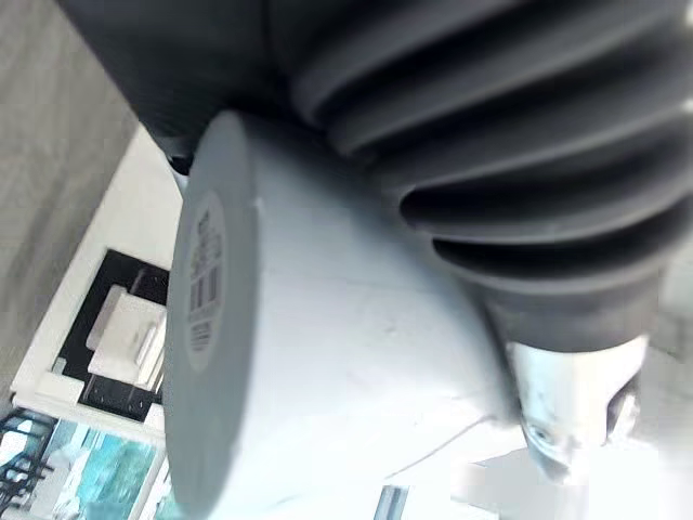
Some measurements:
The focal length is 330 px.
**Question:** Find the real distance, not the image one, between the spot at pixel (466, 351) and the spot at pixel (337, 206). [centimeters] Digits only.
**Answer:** 4.5

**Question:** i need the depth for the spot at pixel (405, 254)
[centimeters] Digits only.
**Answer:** 7.0

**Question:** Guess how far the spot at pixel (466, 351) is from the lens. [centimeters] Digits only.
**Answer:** 7.7

